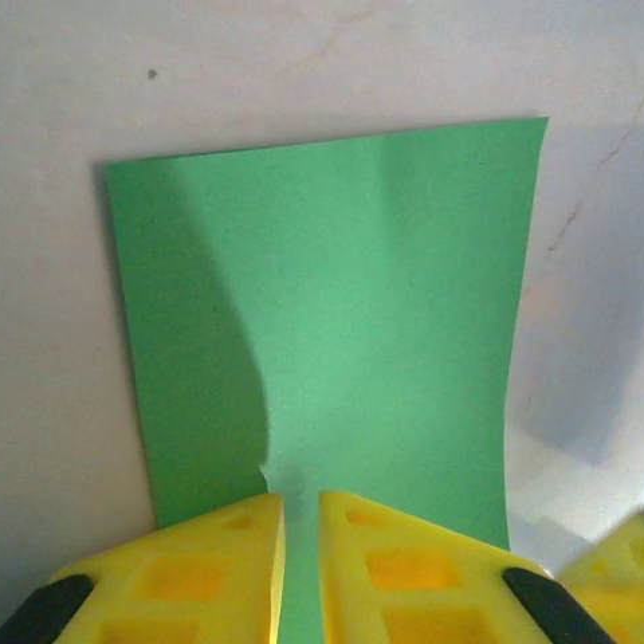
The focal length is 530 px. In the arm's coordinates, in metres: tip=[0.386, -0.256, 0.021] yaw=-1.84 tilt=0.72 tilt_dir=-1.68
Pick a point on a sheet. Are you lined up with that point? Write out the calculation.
Sheet: at (326, 337)
Where the gripper would land if lowered straight down: (286, 511)
Offset right in the picture ~ 0.008 m
Offset up in the picture ~ 0.032 m
Picture right, in the arm's axes = (cos(yaw), sin(yaw)) = (cos(-1.84), sin(-1.84)) = (-0.266, -0.964)
Picture up, in the arm's axes = (-sin(yaw), cos(yaw)) = (0.964, -0.266)
Move = offset right * picture right + offset up * picture up = 0.008 * (-0.266, -0.964) + 0.032 * (0.964, -0.266) = (0.029, -0.016) m
Goal = tip + move = (0.386, -0.256) + (0.029, -0.016) = (0.415, -0.272) m
Distance to move = sqrt(0.029**2 + (-0.016)**2) = 0.033 m
Lined up (within 0.02 m)? 0.033 >= 0.02, so no
